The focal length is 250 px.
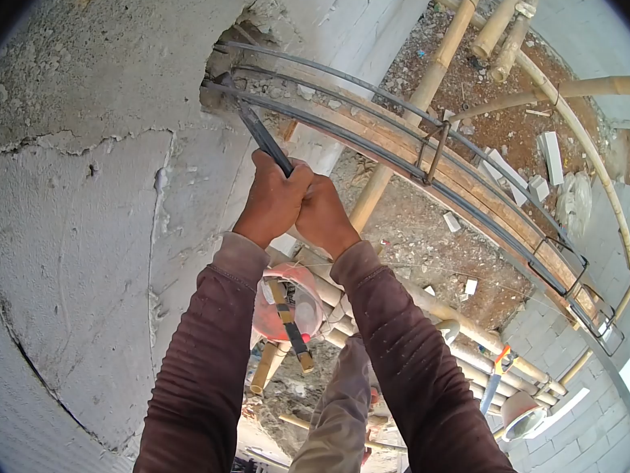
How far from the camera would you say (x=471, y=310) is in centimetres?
274.8

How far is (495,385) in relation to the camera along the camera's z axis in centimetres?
79.2

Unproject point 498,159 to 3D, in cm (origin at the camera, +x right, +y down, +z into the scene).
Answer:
(159.9, -70.9, 166.6)

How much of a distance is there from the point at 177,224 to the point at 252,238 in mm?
124

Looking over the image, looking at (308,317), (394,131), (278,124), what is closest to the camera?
(394,131)

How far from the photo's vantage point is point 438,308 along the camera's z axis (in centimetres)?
76.3

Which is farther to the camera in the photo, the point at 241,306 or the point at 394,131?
the point at 394,131

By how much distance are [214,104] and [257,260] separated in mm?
240

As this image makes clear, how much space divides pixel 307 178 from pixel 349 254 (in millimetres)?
103

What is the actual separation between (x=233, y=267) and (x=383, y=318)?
0.171m

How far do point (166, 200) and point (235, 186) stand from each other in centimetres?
19.7

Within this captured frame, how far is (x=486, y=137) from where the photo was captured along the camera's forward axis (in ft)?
6.859

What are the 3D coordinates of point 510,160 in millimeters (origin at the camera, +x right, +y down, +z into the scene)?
(2153, -899, 2031)

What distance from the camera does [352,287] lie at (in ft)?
0.949

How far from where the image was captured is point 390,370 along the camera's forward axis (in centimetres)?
24.5

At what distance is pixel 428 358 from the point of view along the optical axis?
0.229 meters

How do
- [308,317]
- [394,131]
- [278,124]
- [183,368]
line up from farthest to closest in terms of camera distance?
[308,317], [278,124], [394,131], [183,368]

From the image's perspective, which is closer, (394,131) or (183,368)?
(183,368)

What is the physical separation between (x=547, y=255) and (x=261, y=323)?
30.67 inches

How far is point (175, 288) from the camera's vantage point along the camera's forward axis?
36.4cm

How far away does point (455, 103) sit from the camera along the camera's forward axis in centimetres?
200.6

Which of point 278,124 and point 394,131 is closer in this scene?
point 394,131

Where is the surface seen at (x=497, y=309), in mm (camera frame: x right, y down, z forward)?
(2490, 950, 2613)
